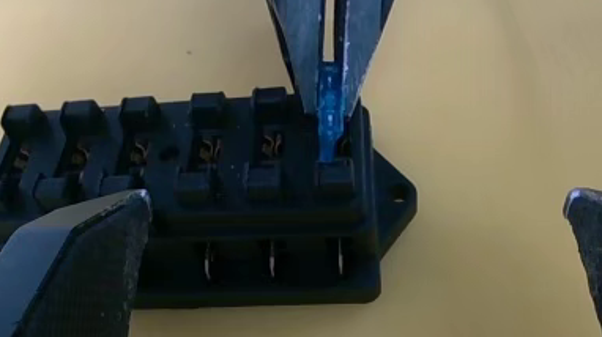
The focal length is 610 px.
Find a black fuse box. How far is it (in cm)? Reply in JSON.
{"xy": [259, 224], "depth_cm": 12.7}
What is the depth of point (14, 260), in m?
0.070
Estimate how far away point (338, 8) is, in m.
0.132
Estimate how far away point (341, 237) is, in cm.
12.9
